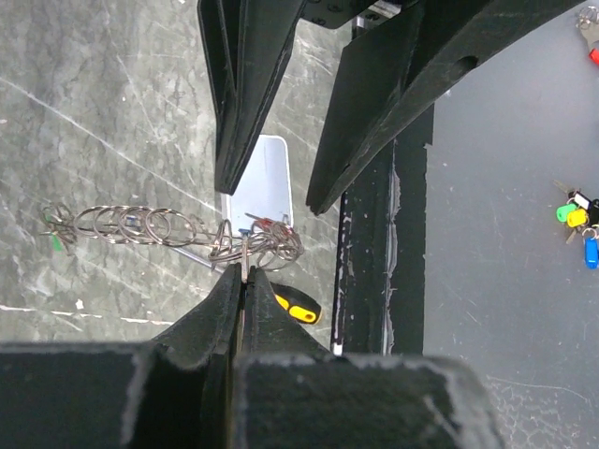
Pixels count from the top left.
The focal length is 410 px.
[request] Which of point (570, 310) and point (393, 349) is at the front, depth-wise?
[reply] Point (393, 349).
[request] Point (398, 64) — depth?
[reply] 13.8 cm.
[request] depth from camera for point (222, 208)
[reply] 41.0 cm.
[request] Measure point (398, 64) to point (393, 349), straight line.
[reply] 39.1 cm.
